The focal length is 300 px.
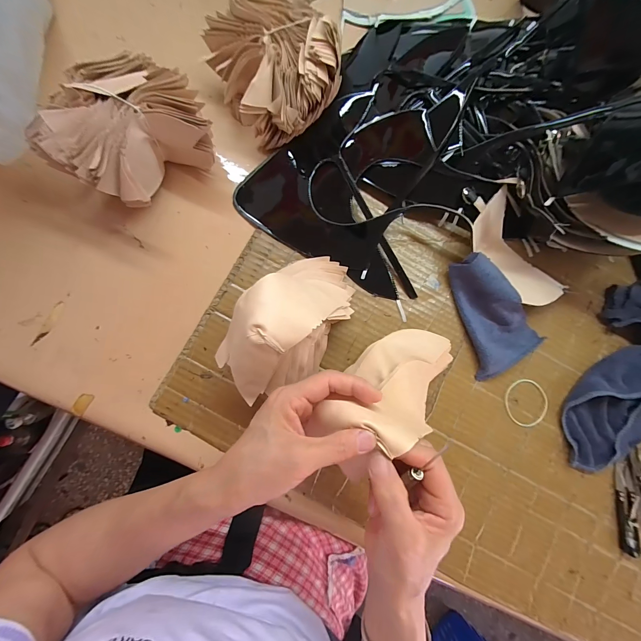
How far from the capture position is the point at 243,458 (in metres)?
0.211

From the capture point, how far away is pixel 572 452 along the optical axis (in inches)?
14.09

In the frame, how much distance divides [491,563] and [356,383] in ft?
1.002

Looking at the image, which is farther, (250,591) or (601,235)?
(601,235)

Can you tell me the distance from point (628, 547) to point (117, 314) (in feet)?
2.159

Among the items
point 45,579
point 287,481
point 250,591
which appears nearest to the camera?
point 287,481

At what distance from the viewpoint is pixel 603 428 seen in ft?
1.200

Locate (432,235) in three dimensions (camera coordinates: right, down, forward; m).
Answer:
(0.146, -0.110, 0.391)

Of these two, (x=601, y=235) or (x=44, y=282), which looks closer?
(x=601, y=235)

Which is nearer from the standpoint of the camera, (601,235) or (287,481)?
(287,481)

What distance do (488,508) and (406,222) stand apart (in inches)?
14.06

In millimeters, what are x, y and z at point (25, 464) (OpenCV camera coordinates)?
(-843, 412, 857)

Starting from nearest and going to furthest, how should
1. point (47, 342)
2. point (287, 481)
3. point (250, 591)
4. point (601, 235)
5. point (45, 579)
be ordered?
point (287, 481)
point (45, 579)
point (250, 591)
point (601, 235)
point (47, 342)

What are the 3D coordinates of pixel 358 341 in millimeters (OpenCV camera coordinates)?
(46, 26, 365)

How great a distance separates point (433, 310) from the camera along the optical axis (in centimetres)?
37.5

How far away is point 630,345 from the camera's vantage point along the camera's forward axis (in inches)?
15.00

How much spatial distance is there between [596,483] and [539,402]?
0.116 meters

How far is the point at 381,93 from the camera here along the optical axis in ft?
1.210

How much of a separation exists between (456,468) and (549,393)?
153 mm

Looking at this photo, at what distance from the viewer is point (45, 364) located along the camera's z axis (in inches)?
13.74

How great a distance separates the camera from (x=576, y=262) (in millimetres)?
399

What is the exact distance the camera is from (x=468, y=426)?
1.174 ft

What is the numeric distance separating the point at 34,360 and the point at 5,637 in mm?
261
